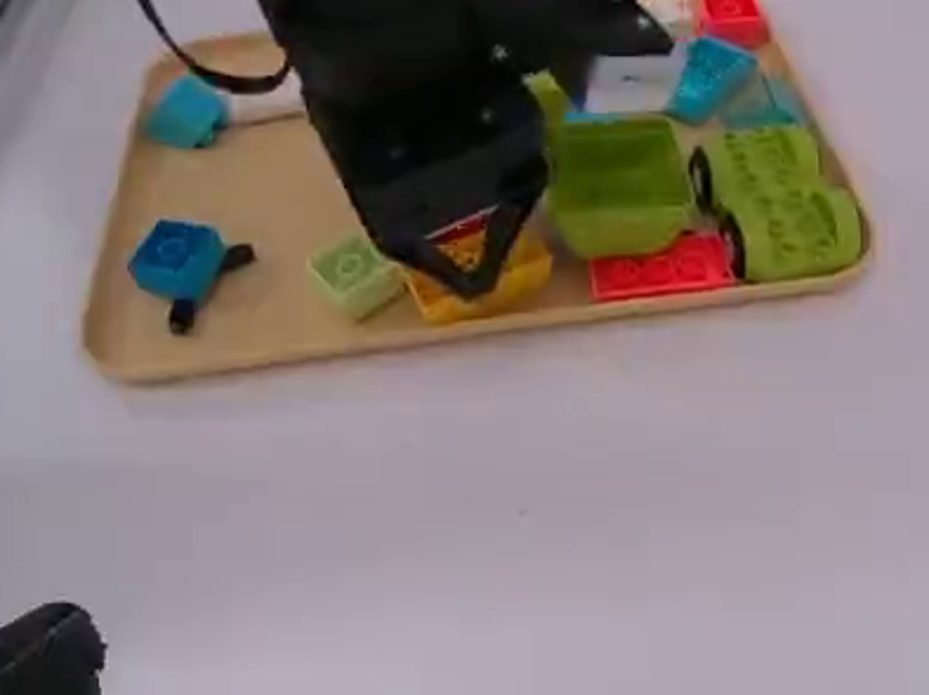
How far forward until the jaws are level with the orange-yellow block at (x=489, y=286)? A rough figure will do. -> 268 millimeters.
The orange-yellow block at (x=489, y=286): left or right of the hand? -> Left.
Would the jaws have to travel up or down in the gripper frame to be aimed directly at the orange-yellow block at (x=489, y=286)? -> Down.
